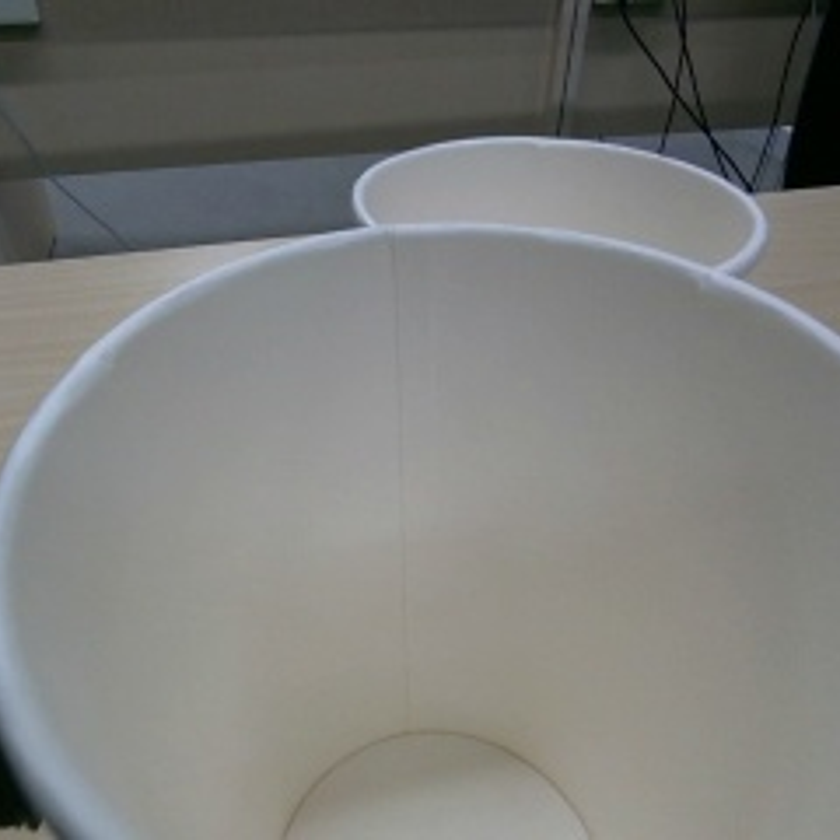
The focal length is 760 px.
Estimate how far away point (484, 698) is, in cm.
15.9
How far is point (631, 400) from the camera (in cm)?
10.2
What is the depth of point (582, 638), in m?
0.129
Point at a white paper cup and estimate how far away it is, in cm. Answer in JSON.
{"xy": [607, 190], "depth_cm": 19.5}
